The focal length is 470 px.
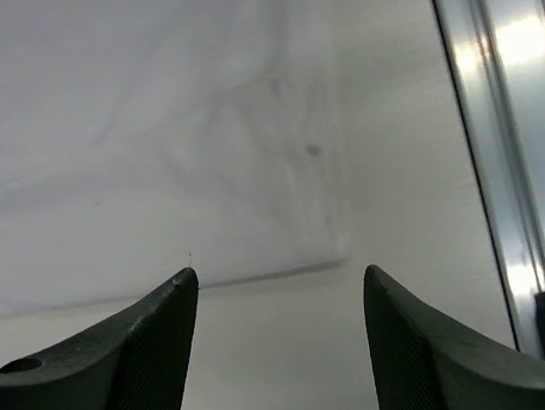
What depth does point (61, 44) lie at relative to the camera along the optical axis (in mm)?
291

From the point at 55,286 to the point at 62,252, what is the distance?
23mm

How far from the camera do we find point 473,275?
0.707ft

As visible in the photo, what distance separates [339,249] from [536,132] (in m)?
0.104

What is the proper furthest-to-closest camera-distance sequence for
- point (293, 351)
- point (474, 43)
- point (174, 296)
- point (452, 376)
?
1. point (293, 351)
2. point (474, 43)
3. point (174, 296)
4. point (452, 376)

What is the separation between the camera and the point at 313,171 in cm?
24.0

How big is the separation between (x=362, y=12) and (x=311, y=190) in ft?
0.298

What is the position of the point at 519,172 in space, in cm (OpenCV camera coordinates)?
(11.1, -1.5, 20.7)

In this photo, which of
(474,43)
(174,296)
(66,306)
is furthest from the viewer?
(66,306)

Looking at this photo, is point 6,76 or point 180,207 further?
point 6,76

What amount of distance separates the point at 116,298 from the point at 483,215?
0.211 meters

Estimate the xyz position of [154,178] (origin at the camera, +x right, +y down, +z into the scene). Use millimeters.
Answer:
(-68, -15, 271)

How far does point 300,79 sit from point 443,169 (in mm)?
85

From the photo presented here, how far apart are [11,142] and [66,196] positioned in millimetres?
56

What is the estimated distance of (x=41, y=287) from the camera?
301 mm

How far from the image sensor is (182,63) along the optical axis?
26.4cm

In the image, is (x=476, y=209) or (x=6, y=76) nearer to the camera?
(x=476, y=209)

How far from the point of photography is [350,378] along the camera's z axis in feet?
0.773

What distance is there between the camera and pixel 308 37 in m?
0.240

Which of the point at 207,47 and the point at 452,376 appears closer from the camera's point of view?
the point at 452,376

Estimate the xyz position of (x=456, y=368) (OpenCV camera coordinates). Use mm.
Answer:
(29, 26, 73)

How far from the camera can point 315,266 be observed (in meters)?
0.241

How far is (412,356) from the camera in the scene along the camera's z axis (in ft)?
0.307
